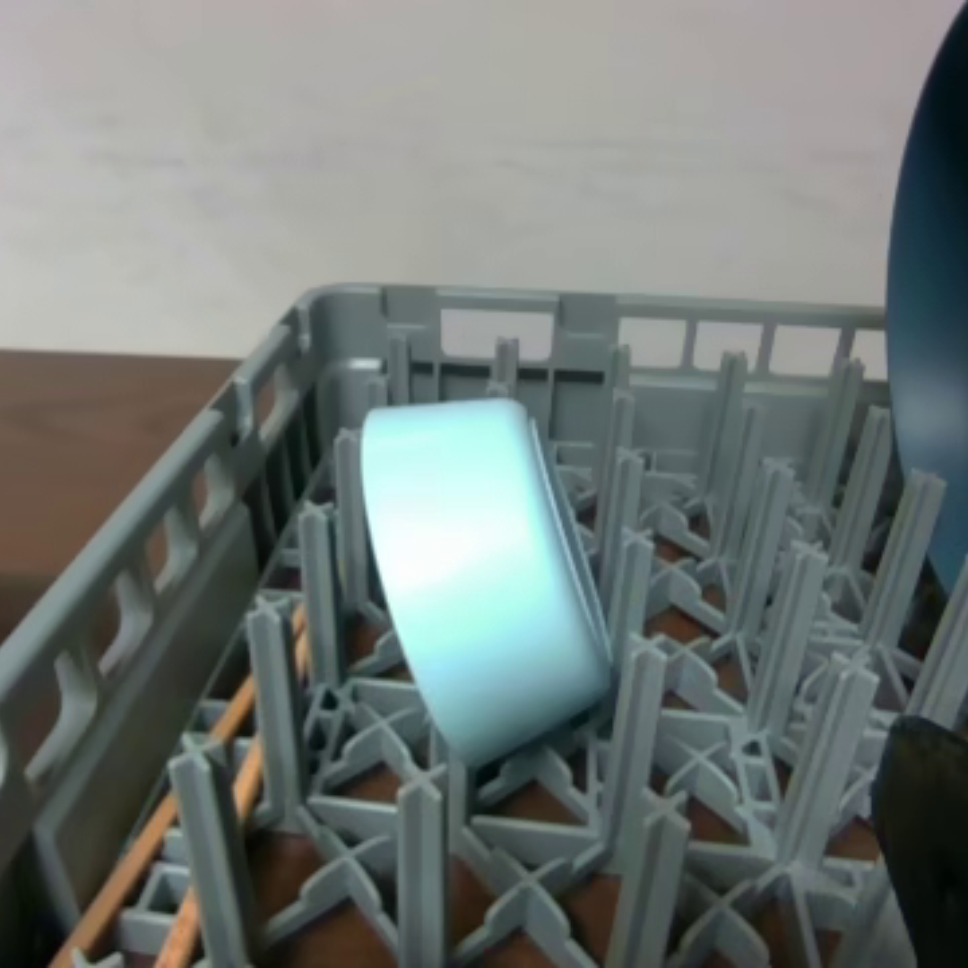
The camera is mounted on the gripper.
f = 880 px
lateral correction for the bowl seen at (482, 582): right
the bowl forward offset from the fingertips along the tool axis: 13 cm
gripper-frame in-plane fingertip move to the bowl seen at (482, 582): 1 cm to the right, then 5 cm down
